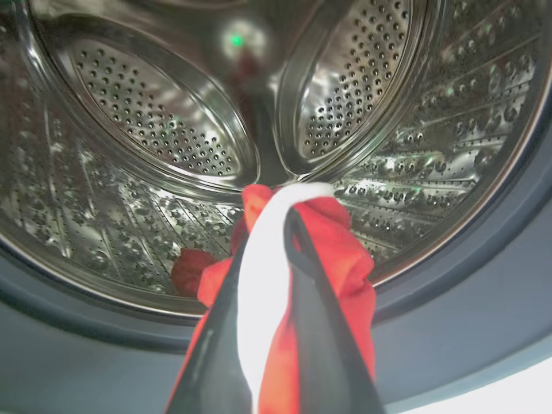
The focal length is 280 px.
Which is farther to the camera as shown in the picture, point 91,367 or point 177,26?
point 177,26

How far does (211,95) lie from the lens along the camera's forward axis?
412 mm

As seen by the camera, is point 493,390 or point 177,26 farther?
point 177,26

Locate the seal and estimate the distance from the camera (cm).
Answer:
[491, 328], 16.5 cm

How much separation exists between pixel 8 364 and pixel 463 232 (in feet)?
0.937

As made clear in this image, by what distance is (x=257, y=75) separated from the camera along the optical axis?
0.406m

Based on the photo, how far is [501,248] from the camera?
173mm

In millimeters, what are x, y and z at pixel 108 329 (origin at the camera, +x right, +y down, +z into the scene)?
(-115, 85, 197)

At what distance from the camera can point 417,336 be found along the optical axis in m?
0.200

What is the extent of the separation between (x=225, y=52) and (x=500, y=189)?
36.0 centimetres

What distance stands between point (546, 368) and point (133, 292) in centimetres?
29.7

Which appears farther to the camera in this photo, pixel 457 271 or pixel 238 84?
pixel 238 84

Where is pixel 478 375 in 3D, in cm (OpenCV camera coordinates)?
(12.0, 10.0, 16.2)

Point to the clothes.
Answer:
(341,253)

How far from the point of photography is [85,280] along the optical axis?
0.672 feet

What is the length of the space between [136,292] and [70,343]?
0.211ft

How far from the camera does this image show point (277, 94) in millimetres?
420

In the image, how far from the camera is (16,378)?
0.454 feet

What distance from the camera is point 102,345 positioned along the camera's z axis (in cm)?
18.6
